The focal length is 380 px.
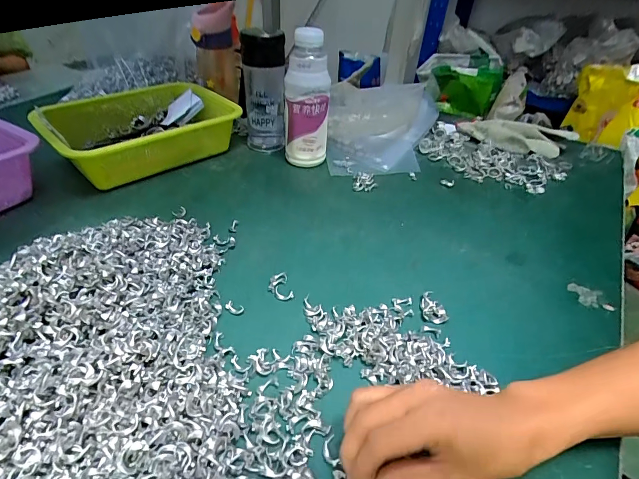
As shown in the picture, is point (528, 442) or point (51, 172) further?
point (51, 172)

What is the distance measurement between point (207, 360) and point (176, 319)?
5.5 cm

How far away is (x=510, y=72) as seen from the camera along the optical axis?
5.254ft

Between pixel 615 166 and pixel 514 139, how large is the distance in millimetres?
174

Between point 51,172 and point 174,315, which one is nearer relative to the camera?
point 174,315

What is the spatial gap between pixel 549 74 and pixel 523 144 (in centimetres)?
113.9

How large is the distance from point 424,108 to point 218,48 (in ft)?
1.278

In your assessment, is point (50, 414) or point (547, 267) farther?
point (547, 267)

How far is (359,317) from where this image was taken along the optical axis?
37.1 cm

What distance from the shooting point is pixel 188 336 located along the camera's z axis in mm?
337

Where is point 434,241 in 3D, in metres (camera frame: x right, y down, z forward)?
(0.147, 0.003, 0.491)

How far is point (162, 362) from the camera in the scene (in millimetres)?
307

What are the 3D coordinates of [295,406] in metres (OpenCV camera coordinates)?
(-0.019, 0.131, 0.301)

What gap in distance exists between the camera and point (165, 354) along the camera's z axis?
1.018 feet

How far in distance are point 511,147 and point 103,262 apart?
2.195 ft

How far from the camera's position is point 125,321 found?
32.2 centimetres

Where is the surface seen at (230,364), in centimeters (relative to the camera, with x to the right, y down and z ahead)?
(-7.6, 10.8, 33.1)

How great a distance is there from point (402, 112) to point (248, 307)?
1.625 feet

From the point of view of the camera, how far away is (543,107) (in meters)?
1.547

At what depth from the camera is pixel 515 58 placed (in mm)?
1636

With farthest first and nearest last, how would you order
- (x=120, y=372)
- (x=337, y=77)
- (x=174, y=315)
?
(x=337, y=77), (x=174, y=315), (x=120, y=372)

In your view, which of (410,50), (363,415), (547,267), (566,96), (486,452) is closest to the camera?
(486,452)

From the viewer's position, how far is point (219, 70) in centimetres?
74.8
